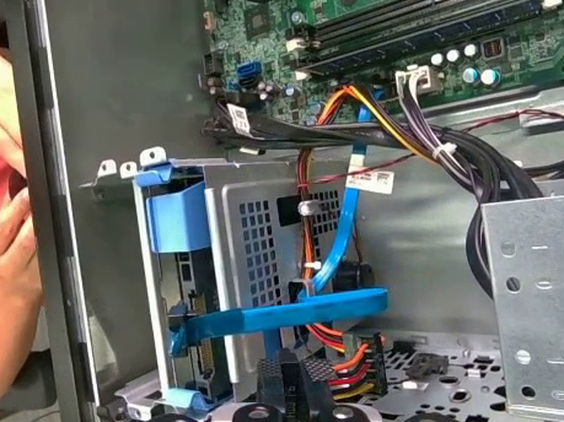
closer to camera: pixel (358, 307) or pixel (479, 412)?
It looks like pixel (358, 307) is nearer.

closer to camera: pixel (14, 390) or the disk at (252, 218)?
It looks like the disk at (252, 218) is nearer.

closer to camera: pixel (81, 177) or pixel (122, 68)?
It looks like pixel (81, 177) is nearer.

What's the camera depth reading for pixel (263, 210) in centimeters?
Around 25 centimetres.

